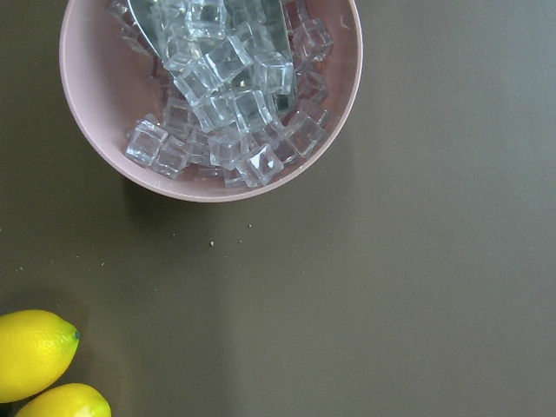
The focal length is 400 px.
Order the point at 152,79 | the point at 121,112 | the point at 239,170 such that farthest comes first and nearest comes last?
the point at 152,79, the point at 121,112, the point at 239,170

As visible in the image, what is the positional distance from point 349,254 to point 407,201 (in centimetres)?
7.0

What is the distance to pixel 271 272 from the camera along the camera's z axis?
357 millimetres

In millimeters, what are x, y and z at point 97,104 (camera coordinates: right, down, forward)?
(-130, -73, 288)

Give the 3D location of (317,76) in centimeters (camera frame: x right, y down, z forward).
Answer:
(3.0, -10.3, 31.9)

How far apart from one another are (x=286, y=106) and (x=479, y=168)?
0.625 ft

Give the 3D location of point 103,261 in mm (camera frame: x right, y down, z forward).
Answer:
(-156, 49, 358)

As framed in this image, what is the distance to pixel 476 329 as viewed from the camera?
35.4 cm

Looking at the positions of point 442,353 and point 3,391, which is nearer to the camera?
point 3,391

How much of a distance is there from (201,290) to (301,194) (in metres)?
0.123

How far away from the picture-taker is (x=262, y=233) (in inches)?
14.07

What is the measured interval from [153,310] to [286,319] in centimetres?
11.8

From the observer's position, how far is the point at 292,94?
277mm

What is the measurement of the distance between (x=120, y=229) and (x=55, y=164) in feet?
0.273

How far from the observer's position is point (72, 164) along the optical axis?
36.0cm

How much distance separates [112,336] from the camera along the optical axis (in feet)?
1.170

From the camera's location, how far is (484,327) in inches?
13.94

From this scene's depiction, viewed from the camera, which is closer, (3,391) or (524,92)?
(3,391)

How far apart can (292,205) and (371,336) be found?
13.5cm

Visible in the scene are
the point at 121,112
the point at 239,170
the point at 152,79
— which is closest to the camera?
the point at 239,170

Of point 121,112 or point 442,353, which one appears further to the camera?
point 442,353

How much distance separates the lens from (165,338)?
356 millimetres

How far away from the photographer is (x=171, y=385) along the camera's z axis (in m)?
0.355
